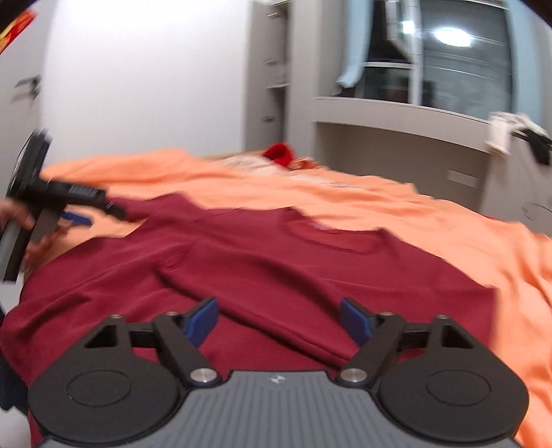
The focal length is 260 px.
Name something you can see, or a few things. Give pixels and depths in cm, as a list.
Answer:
- shirt [311,255]: 33.9 cm

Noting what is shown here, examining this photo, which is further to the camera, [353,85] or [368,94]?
[368,94]

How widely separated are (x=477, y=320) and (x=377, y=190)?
0.900 meters

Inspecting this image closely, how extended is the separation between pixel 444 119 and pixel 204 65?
1702 mm

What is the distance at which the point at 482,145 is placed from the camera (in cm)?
111.6

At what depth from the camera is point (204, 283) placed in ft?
0.876

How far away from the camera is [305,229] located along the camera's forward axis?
0.406 m

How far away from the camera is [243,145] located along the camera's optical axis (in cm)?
206.6

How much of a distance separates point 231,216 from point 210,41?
1.845m

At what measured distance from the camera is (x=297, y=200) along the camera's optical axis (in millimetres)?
550

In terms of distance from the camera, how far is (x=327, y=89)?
5.929ft

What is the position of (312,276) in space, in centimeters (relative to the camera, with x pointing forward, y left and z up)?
(25.7, -3.2, -3.5)

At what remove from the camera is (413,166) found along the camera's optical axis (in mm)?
1885

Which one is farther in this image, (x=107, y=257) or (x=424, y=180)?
(x=424, y=180)

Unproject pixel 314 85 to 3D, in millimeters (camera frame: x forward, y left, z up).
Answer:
(1707, -263, 1202)

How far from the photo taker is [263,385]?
55mm

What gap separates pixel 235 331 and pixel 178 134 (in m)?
1.788

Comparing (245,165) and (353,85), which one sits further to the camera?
(353,85)
